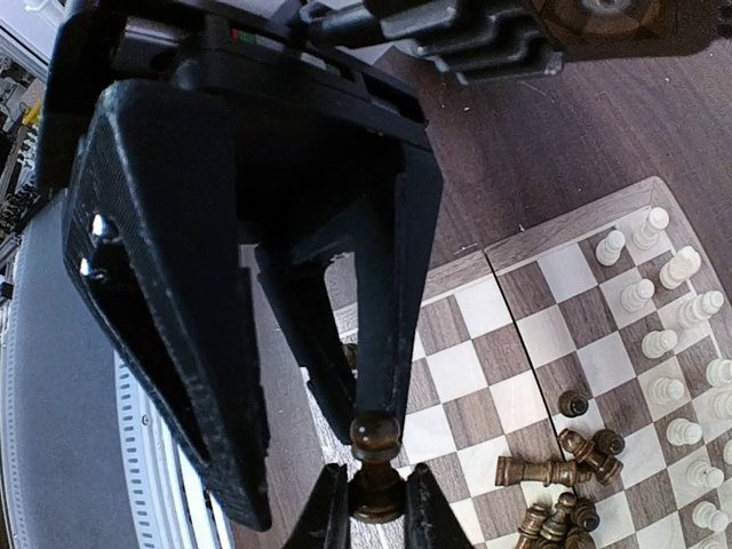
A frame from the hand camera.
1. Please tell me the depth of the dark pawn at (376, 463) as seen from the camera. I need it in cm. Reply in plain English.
Roughly 8.1 centimetres from the viewpoint.
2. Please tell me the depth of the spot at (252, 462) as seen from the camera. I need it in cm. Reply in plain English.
Roughly 6.0 centimetres from the viewpoint.
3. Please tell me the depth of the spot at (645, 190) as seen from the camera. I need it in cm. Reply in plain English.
Roughly 21.6 centimetres from the viewpoint.
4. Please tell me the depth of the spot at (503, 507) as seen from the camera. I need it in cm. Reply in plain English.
Roughly 18.8 centimetres from the viewpoint.
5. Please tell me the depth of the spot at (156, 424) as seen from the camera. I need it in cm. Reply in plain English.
Roughly 30.6 centimetres from the viewpoint.
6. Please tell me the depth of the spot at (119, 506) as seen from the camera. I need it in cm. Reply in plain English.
Roughly 29.5 centimetres from the viewpoint.
